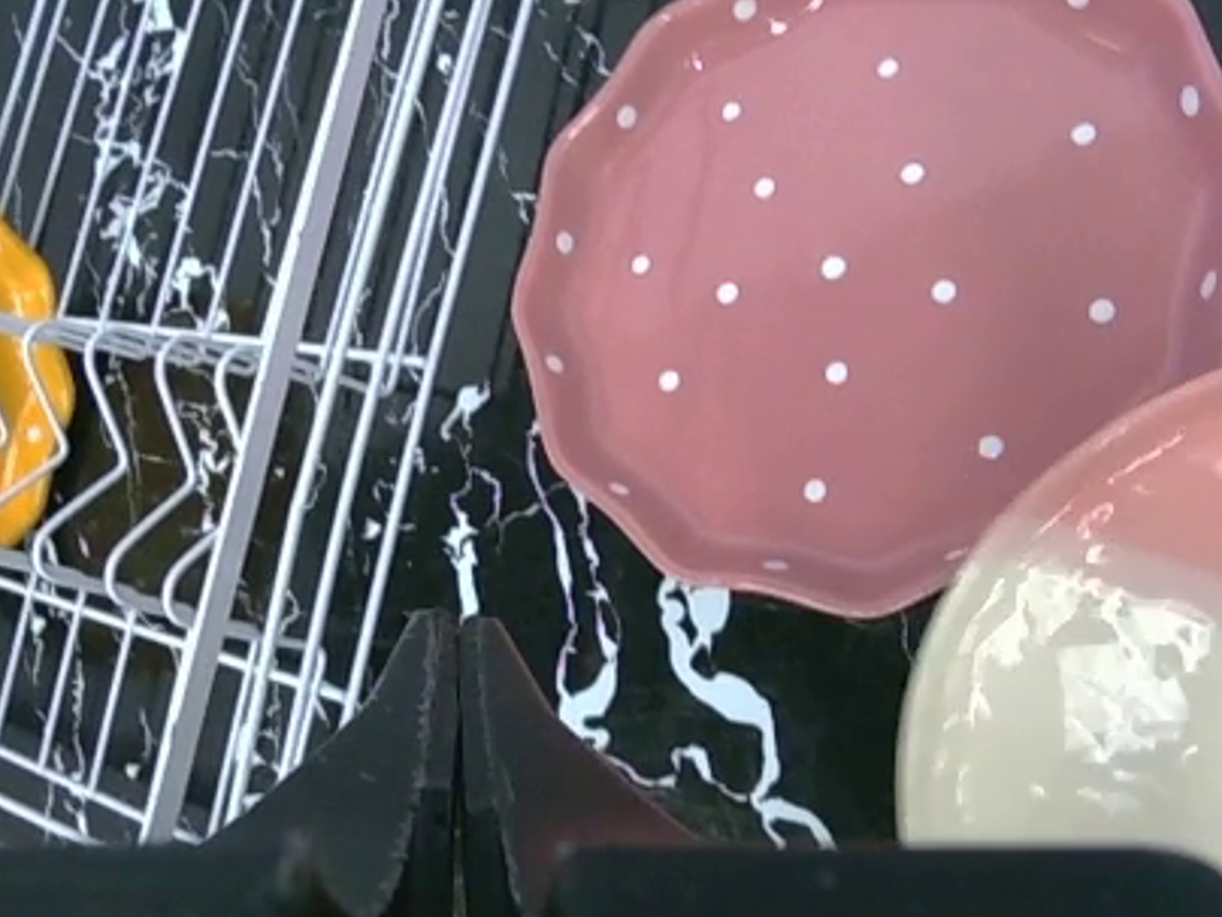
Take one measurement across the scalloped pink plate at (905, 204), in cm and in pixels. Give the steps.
Real span ≈ 19.6 cm
Edges: (570, 478), (1187, 0)
Span in pixels = √((1187 − 570)² + (478 − 0)²) = 780 px
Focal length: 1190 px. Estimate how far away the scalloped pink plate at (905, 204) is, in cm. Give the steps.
Distance from the camera = focal length × real span ÷ span in pixels = 1190 × 19.6 ÷ 780 = 29.9 cm
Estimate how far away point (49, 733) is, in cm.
46.9
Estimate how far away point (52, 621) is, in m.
0.48
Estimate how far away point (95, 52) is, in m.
0.54
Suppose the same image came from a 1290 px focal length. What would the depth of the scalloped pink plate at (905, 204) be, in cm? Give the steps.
Distance from the camera = focal length × real span ÷ span in pixels = 1290 × 19.6 ÷ 780 = 32.4 cm
